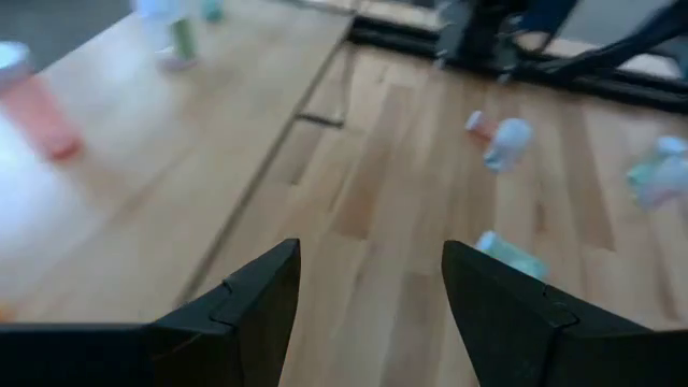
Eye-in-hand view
Tell me whether the pink bottle at pixel (27, 101) sits left of the fingers.

yes

Tell me whether the white cap at pixel (19, 70) sits left of the fingers.

yes

what depth is the pink bottle at pixel (27, 101) at

7.2 inches

Robot, how far forward along the gripper's pointing direction is the white cap at pixel (19, 70) from your fingertips?

3.4 inches

